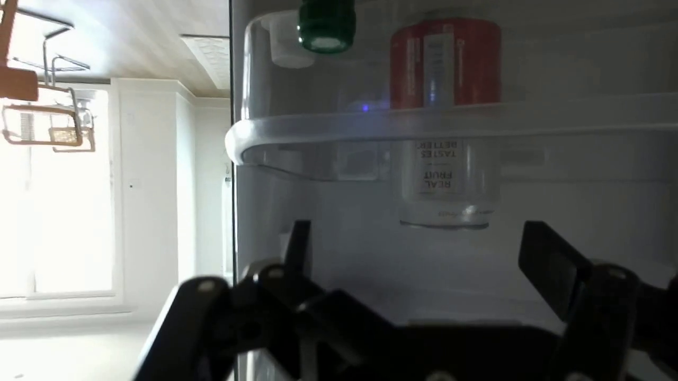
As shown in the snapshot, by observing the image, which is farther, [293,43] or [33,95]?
[33,95]

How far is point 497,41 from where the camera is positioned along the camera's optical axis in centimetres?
23.5

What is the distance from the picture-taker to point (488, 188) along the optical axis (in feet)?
0.72

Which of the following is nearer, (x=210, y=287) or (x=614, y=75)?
(x=210, y=287)

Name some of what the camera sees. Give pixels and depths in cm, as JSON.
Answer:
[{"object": "drink can", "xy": [446, 66], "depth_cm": 22.4}, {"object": "green cap", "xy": [326, 29], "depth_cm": 17.2}]

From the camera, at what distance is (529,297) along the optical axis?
280 mm

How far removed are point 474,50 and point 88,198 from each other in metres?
4.39

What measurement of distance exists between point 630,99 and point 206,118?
4.43 metres

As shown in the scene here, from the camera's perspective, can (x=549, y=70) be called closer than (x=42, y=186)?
Yes

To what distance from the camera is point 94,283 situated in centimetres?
402.7

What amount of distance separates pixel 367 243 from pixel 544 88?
0.17 metres

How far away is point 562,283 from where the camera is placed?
131 millimetres

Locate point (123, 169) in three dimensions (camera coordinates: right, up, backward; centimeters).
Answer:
(-210.1, 21.6, -373.4)

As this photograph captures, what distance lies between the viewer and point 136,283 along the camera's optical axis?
13.129 feet

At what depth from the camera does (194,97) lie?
4128 millimetres

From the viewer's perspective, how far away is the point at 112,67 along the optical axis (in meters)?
3.06

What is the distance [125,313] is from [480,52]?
4714 millimetres

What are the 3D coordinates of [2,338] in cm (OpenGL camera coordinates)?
(-337.9, -146.7, -386.9)
